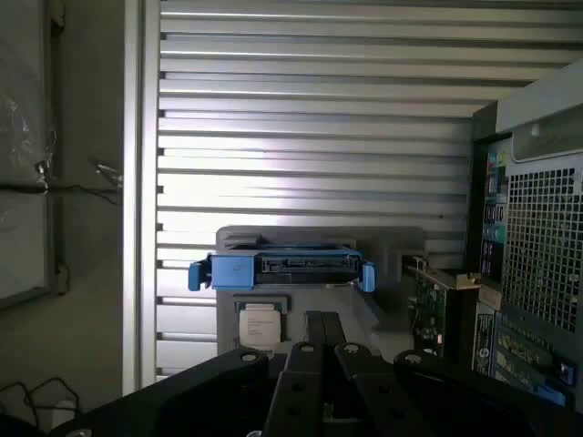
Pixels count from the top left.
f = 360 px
Prompt: I want to know how far the surface at (82,101) is from the camera.
Response: 1166 millimeters

Prompt: which one closer to camera, the surface at (511,27) or the surface at (69,116)?
Response: The surface at (511,27)

Prompt: Can you tell how much farther the camera is from the surface at (291,138) than from the surface at (567,170)?
Response: 128 millimeters

Prompt: Which is farther from the spot the photo was taken from, the surface at (448,188) or the surface at (66,329)?
Response: The surface at (66,329)

Prompt: Tell me the distance between the surface at (66,329) and the surface at (82,101).
Response: 778 millimeters

Prompt: The surface at (511,27) is how far from the surface at (448,188)?
Response: 175 millimeters

